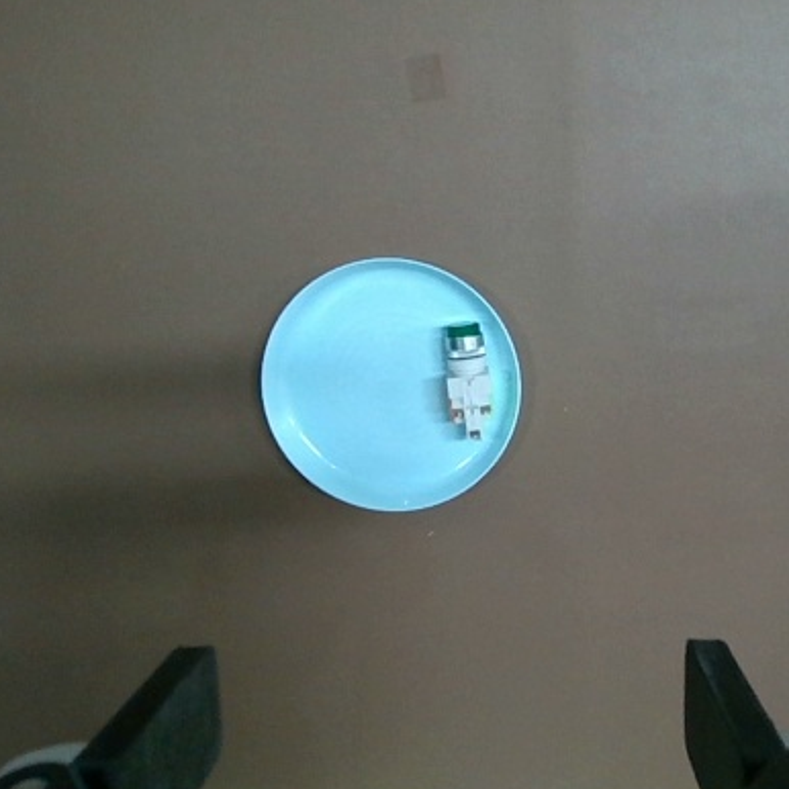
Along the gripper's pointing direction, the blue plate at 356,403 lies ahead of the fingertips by 16.5 inches.
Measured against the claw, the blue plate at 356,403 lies left.
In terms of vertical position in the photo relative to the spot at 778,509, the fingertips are further down.
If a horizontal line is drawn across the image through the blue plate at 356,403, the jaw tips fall below it.
